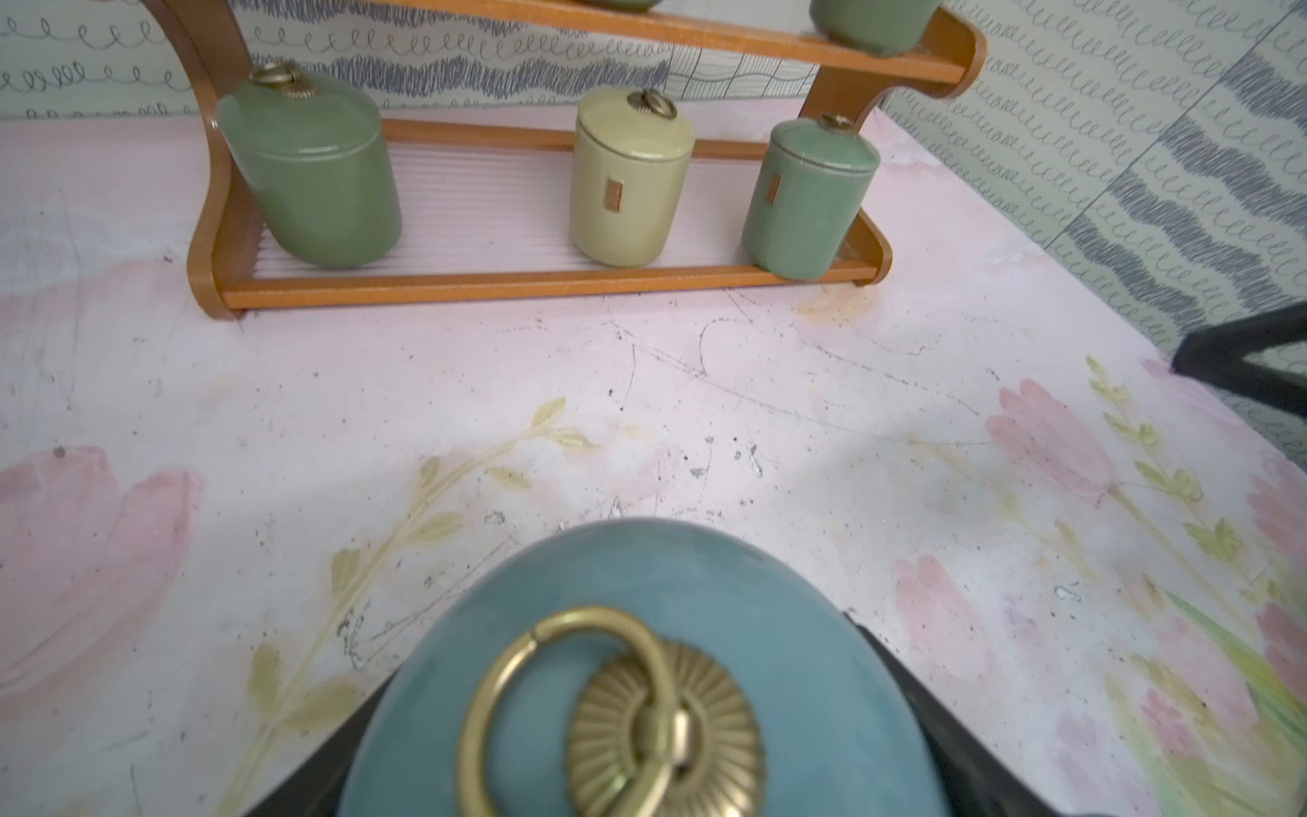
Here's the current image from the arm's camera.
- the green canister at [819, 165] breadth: 7.6 centimetres.
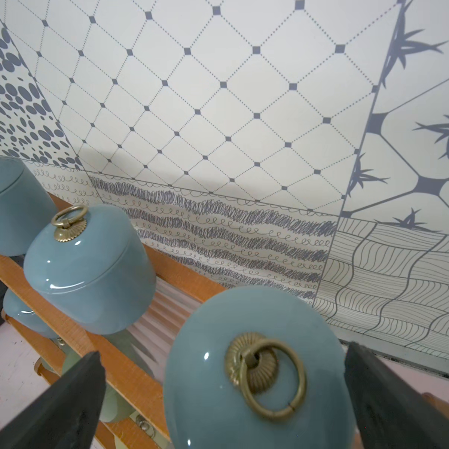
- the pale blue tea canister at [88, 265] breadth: 9.6 centimetres.
